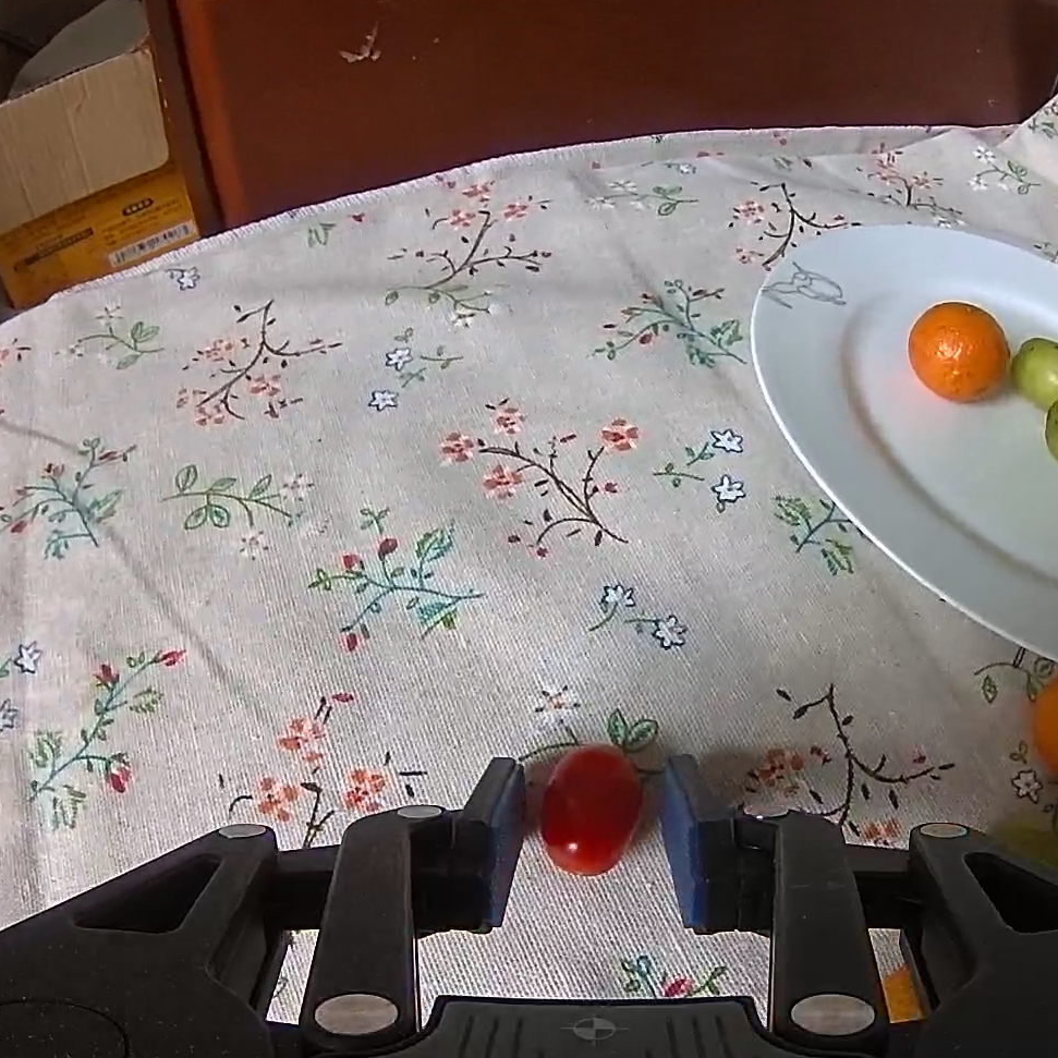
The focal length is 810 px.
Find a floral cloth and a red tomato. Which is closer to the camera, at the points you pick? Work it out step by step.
Floral cloth: at (378, 484), depth ≈ 21.5 cm
Red tomato: at (591, 807), depth ≈ 15.3 cm
Compare the depths: 15.3 < 21.5
Closer: red tomato
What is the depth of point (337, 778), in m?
0.169
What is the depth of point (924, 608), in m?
0.202
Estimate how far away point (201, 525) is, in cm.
20.5
